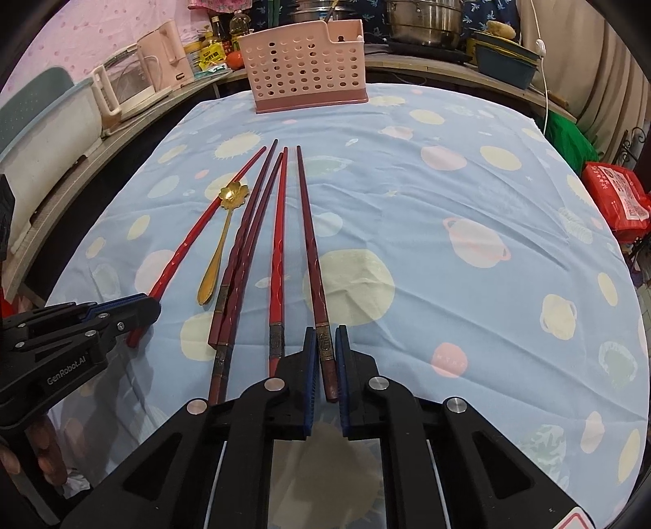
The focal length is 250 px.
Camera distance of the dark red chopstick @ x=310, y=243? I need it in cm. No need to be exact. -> 16 centimetres
